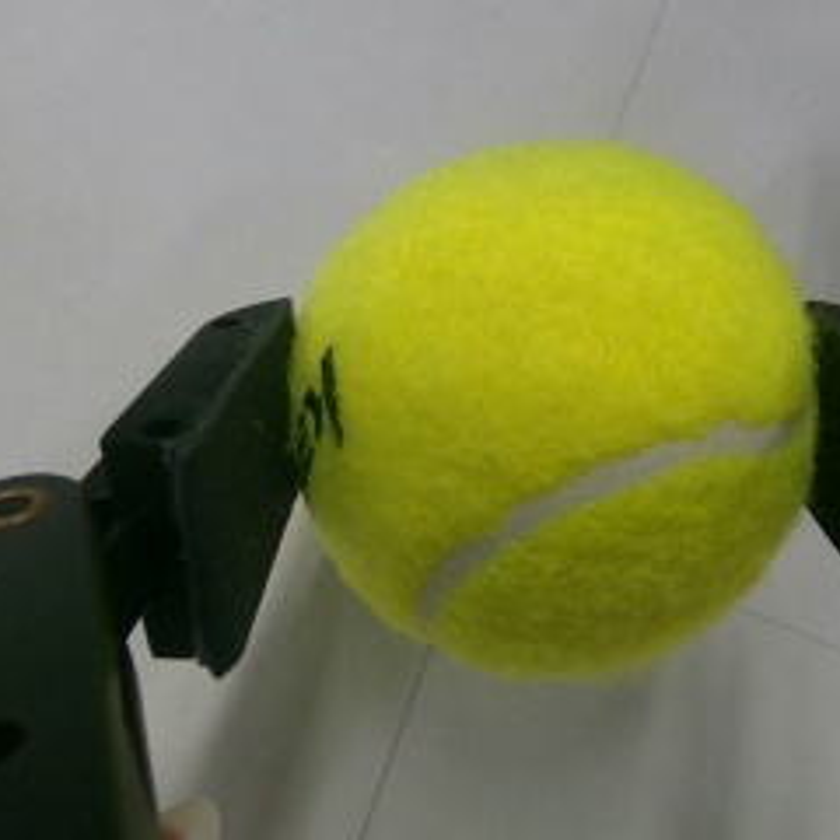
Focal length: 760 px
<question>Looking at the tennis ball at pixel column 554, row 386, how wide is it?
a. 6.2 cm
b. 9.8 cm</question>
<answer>a</answer>
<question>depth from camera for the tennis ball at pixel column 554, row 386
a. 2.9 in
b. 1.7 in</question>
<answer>a</answer>
